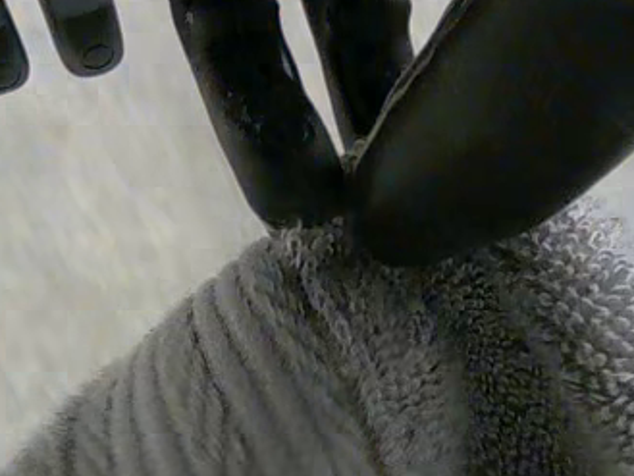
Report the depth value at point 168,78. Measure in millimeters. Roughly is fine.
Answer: 691 millimetres or so.
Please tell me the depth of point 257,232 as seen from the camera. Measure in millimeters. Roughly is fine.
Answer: Looks like 705 millimetres.
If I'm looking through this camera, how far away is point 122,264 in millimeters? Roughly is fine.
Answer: 667 millimetres from the camera.
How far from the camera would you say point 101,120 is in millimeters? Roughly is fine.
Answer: Point 101,120 sits about 670 millimetres away.
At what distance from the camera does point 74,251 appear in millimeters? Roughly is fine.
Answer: It's roughly 655 millimetres from the lens.
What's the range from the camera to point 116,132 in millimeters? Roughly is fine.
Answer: 673 millimetres.
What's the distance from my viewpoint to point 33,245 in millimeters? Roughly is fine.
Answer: I'd estimate 645 millimetres.
